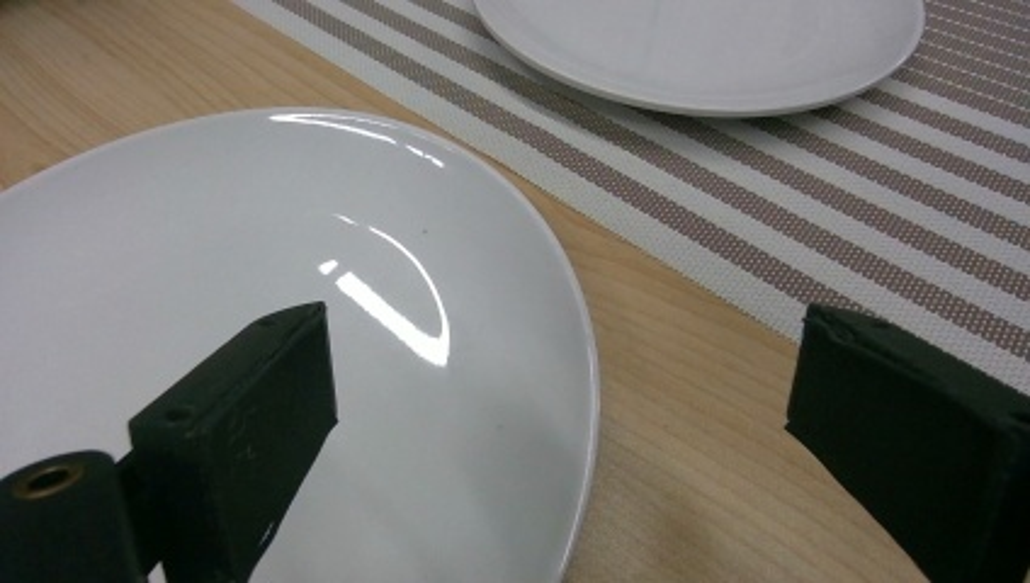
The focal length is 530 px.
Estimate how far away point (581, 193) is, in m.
0.193
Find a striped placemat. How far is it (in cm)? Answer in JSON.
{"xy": [849, 205], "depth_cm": 18.8}
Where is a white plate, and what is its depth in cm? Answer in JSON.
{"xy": [695, 57], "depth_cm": 23.2}
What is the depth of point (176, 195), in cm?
17.8
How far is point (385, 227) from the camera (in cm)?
17.2
